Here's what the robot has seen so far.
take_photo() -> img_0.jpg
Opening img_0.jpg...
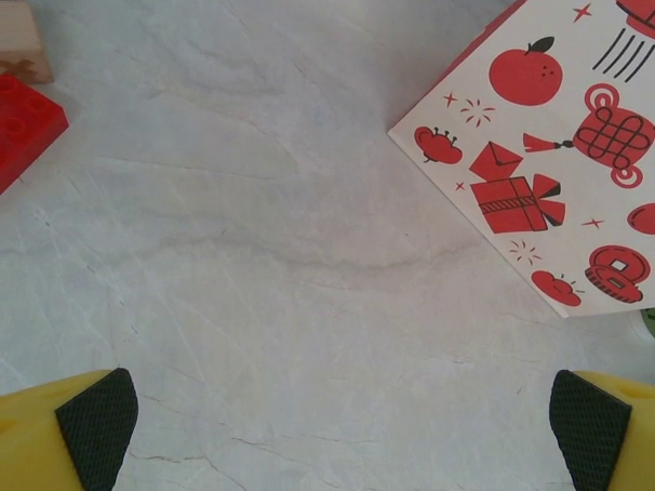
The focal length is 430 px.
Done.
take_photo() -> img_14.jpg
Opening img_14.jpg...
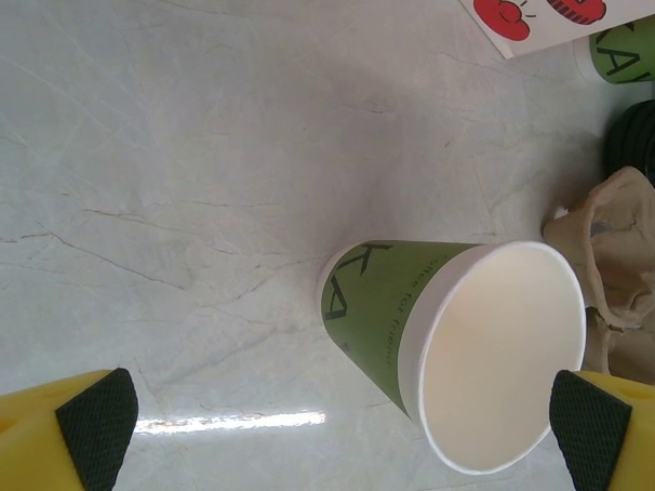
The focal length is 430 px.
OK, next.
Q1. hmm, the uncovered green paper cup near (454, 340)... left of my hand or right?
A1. right

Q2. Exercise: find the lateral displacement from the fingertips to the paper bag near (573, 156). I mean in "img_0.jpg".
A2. right: 5.5 inches

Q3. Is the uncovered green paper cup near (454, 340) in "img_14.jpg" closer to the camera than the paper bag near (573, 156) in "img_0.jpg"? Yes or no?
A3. yes

